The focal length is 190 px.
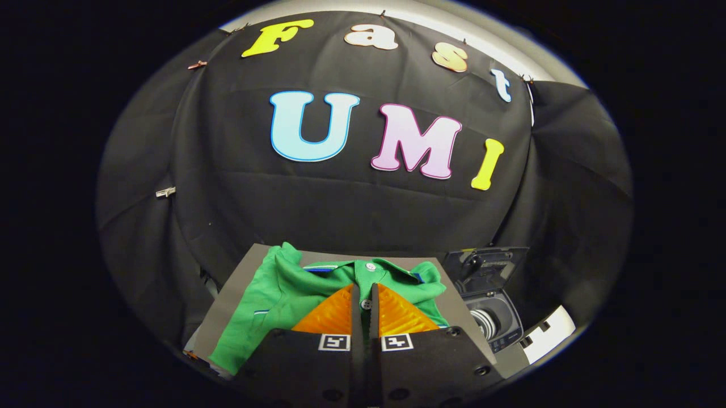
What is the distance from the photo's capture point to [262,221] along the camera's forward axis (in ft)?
2.352

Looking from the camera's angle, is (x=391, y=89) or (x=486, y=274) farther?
(x=391, y=89)

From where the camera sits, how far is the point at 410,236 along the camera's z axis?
845 millimetres

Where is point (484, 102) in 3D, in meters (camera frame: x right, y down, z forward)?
(0.580, -0.617, 0.610)

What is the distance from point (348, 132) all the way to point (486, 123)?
2.190 ft

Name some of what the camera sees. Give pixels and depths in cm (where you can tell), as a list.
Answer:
- green polo shirt (272, 300)
- grey board (454, 306): 22.0 cm
- small dark washing machine (505, 334)

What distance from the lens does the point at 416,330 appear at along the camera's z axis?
0.076 m

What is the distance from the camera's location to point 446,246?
0.903m

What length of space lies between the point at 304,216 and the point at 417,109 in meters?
0.679

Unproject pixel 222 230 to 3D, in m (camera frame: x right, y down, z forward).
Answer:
(-0.699, 0.107, 0.702)

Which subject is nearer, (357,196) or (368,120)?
(368,120)

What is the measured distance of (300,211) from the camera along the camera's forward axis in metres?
0.722

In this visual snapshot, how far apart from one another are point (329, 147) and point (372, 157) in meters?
0.170

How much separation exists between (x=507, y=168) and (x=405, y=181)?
2.047ft

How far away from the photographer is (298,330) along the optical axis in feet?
0.248

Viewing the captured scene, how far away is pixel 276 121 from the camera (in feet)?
1.766

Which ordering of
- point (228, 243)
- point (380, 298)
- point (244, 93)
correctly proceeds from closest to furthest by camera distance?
point (380, 298) < point (244, 93) < point (228, 243)

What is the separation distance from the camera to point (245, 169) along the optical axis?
1.966 feet
